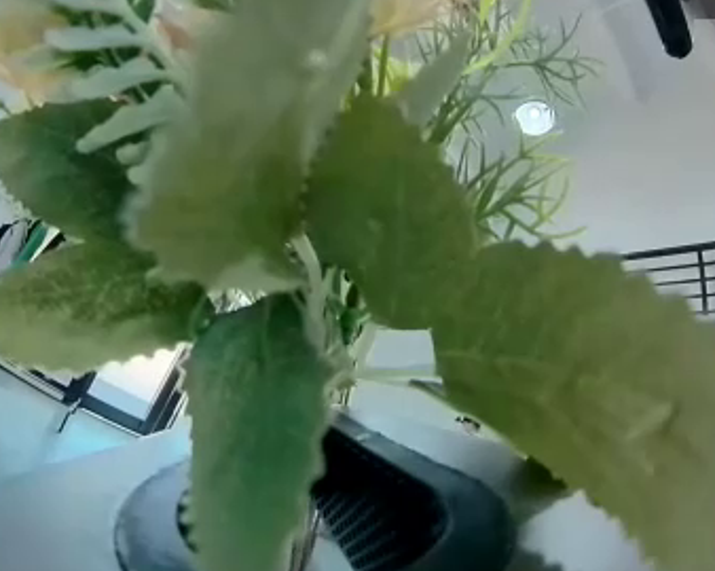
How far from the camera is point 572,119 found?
15.119 feet

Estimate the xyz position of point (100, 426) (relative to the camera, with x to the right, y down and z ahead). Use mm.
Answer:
(-2215, 1322, 2211)

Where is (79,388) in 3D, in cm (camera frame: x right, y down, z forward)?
(-244.7, 99.7, 220.6)

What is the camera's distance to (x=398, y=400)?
434.6 cm

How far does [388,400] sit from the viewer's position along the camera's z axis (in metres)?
4.23

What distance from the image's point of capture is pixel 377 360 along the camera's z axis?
13.710 ft

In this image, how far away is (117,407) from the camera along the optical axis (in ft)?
8.06

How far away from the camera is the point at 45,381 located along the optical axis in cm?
200.6

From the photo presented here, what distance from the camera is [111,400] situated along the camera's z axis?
7.967ft

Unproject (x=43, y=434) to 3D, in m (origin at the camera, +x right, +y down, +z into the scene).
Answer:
(-2.079, 1.099, 1.488)

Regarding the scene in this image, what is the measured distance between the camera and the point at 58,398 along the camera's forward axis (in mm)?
2025

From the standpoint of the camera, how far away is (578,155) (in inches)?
182.08
